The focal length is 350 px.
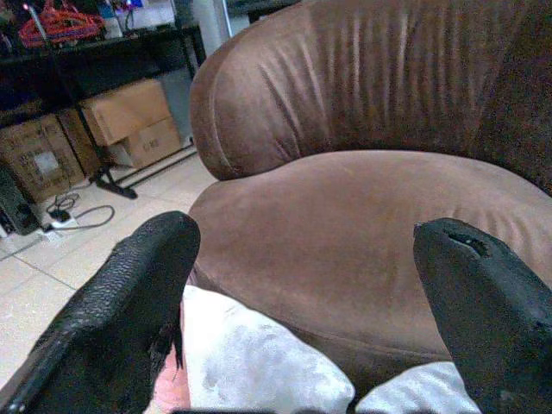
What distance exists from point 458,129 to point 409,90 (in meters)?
0.13

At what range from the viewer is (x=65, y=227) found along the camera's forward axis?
1.53 metres

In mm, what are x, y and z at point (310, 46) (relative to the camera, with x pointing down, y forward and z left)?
(-375, 817, -72)

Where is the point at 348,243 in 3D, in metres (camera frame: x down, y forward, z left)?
(0.053, 0.509, -0.100)

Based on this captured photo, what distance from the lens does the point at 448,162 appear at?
0.71 m

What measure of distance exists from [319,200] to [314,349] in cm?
27.0

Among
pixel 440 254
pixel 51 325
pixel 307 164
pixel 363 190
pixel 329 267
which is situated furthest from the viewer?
pixel 307 164

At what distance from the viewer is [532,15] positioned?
1.983 ft

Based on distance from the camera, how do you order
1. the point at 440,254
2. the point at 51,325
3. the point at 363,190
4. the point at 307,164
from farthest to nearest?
the point at 307,164 > the point at 363,190 > the point at 440,254 > the point at 51,325

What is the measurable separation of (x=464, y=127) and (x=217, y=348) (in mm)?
638

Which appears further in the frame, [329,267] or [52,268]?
[52,268]

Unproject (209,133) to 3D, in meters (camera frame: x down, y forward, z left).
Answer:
(-0.162, 0.770, 0.154)

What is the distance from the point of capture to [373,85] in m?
0.79

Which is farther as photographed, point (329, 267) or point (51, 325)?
point (329, 267)

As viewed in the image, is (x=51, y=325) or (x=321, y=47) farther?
(x=321, y=47)

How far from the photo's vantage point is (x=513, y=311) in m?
0.06

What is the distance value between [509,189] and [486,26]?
0.32 metres

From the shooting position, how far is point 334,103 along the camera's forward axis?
0.83 m

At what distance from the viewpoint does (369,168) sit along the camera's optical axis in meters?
0.71

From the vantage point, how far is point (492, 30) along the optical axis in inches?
25.71

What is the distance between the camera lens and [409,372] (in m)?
0.37

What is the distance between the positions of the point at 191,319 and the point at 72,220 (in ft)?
4.45

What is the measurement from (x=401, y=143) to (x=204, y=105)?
45.0 cm
